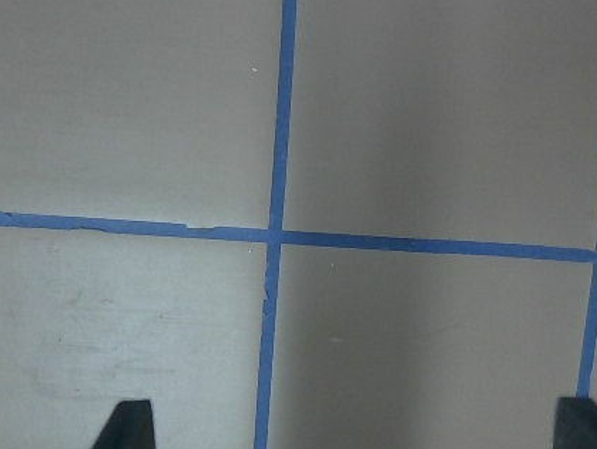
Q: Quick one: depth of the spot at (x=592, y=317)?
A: 19.2 inches from the camera.
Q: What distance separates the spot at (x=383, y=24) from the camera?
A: About 18.4 inches.
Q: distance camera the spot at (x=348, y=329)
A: That's 19.1 inches.
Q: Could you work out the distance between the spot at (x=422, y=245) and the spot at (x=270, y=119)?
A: Looks like 5.6 inches.
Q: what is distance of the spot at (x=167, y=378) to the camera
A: Depth: 19.1 inches.
